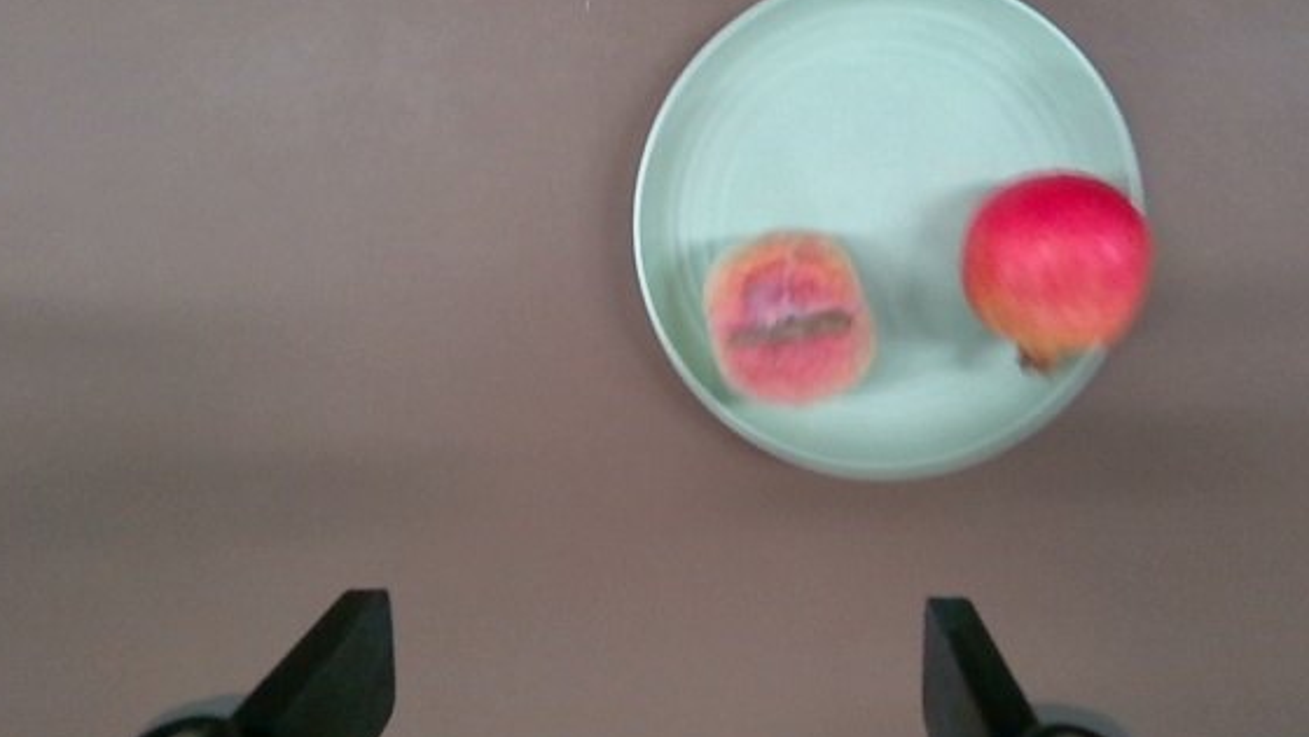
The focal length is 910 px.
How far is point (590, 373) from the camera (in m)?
0.439
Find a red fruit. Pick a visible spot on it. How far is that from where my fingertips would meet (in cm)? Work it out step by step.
Where the fingertips would meet: pixel (666, 616), depth: about 16.4 cm
Red fruit: pixel (1055, 242), depth: about 36.2 cm
Ahead = object depth - fingertip depth = 36.2 - 16.4 = 19.8 cm
Right of the fingertips: about 14.3 cm
Down from the fingertips: about -7.8 cm
Straight-line distance = sqrt(ahead^2 + right^2 + down^2) = sqrt(19.8^2 + 14.3^2 + (-7.8)^2) = 25.6 cm
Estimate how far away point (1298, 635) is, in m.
0.447
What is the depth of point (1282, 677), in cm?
45.0
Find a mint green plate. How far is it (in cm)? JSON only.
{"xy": [856, 108], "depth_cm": 41.6}
